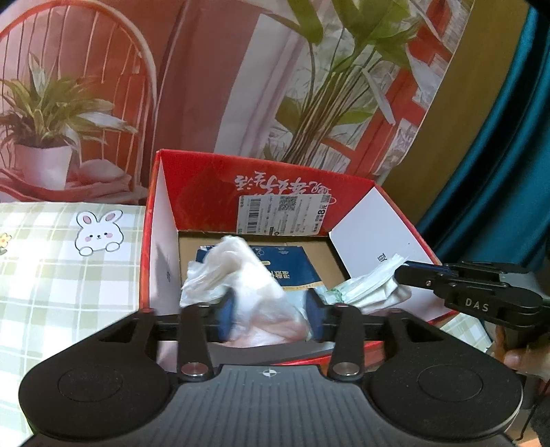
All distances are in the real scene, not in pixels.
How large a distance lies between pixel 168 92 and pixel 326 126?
0.937 feet

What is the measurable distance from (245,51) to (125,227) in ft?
0.991

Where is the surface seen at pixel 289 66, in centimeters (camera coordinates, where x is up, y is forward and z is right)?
(25.4, 34.1, 2.9)

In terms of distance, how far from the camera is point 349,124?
0.450 metres

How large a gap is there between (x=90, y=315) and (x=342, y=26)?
1.684 ft

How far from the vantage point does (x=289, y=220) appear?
1.162 feet

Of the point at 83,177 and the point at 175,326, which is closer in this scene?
the point at 175,326

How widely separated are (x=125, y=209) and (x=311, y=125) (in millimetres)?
349

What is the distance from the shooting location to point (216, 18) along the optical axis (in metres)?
0.252

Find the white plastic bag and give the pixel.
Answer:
[240, 285]

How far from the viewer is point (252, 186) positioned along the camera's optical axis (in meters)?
0.299

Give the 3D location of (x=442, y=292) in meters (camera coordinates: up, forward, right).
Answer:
(-0.050, 0.168, 0.137)

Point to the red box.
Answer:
(275,178)

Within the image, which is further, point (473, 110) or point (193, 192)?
point (473, 110)

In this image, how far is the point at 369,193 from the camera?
358 mm

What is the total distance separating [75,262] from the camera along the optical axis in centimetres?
23.9

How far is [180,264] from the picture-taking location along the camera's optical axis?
0.289 m

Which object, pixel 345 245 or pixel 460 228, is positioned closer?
pixel 345 245

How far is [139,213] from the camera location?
343 mm
